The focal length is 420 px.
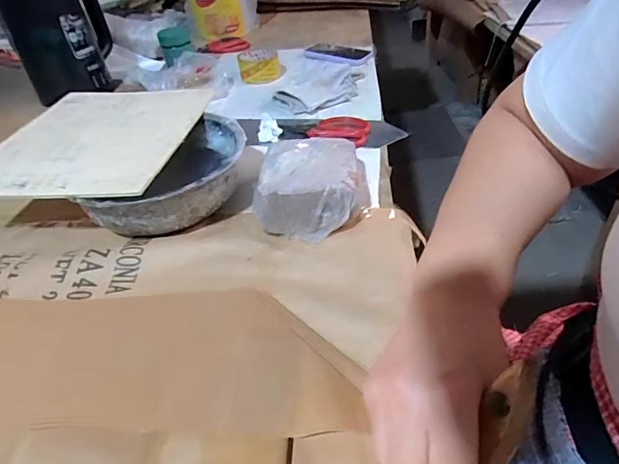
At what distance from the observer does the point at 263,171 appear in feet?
1.639

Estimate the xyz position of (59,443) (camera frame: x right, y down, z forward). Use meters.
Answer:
(-0.169, 0.143, 0.295)

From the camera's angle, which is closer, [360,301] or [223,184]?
[360,301]

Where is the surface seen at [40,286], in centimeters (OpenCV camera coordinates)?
(-28.8, 5.9, 46.9)

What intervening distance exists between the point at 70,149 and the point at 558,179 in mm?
551

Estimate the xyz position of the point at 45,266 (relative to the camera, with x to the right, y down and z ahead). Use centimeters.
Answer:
(-29.3, 3.9, 48.6)

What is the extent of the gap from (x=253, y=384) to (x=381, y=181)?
1.098ft

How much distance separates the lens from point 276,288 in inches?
16.95

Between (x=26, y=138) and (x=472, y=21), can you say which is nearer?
(x=26, y=138)

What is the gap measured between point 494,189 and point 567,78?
0.267 ft

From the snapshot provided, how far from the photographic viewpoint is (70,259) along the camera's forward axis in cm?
48.9

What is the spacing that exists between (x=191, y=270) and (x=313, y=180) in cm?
16.6

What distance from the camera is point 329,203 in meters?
0.464

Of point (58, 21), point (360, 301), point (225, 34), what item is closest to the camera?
point (360, 301)

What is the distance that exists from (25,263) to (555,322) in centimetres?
57.6

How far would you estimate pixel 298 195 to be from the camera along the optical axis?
1.510ft

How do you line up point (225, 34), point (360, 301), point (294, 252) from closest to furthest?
point (360, 301), point (294, 252), point (225, 34)

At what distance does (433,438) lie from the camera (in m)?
0.193

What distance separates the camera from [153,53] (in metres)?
1.119

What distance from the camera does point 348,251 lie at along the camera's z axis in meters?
0.458

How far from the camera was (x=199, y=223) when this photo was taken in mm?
522

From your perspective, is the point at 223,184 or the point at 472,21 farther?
the point at 472,21

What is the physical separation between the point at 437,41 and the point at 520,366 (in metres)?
2.624
